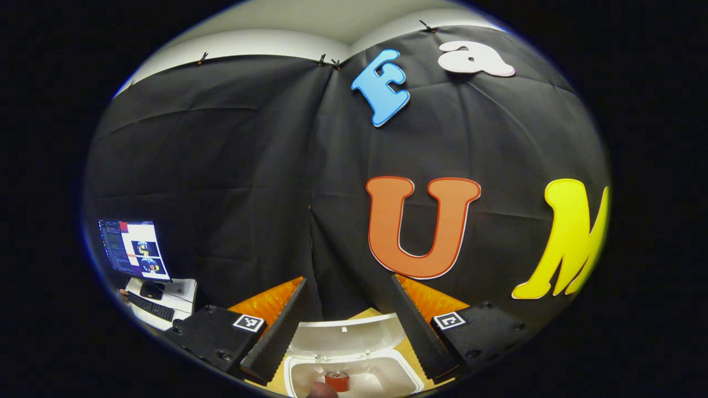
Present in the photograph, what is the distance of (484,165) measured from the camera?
0.940ft

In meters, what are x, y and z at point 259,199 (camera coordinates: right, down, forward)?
(-0.351, -0.022, 0.599)

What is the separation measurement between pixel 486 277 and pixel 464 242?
0.111 meters

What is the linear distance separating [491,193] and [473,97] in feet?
0.884

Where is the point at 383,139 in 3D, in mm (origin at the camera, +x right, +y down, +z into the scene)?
(91, -221, 484)

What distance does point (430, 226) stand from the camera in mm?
384

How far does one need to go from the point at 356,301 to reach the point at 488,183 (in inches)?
26.28

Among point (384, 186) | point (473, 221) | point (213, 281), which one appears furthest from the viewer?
point (213, 281)

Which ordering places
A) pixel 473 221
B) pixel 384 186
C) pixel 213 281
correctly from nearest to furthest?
pixel 473 221, pixel 384 186, pixel 213 281

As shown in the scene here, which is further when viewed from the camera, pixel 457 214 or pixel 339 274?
pixel 339 274

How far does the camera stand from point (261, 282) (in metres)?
0.637

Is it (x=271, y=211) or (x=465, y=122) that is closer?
(x=465, y=122)

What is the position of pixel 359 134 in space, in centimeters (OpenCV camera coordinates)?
(2.4, -26.8, 54.6)

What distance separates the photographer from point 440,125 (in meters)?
0.356

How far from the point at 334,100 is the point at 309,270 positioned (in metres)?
0.828

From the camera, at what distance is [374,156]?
0.509 m

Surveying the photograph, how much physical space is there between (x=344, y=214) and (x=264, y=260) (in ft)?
1.343

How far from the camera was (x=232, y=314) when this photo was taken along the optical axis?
0.195 ft

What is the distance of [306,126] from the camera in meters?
0.636

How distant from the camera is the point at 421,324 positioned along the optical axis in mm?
66

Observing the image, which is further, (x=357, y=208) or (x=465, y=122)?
(x=357, y=208)

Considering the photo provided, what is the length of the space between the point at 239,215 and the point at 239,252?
0.180 m

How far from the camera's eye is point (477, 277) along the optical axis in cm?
29.0
